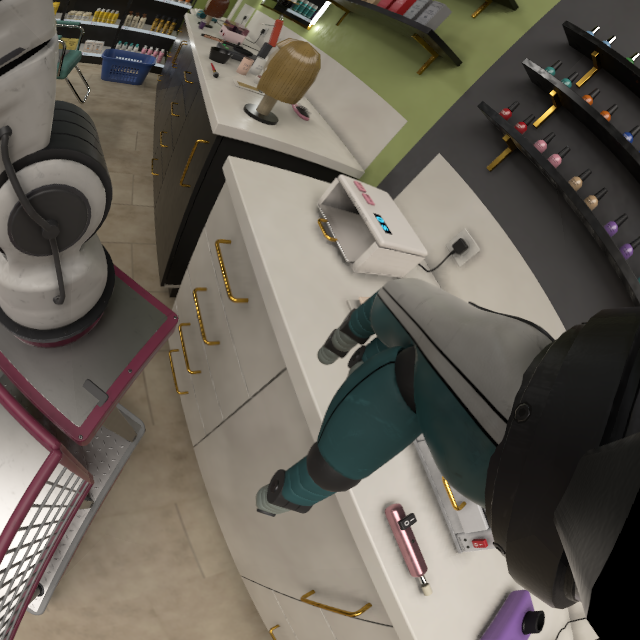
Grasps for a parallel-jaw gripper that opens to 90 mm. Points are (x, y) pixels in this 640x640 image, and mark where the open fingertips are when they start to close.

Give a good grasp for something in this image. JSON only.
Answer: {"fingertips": [[389, 555], [416, 534]]}

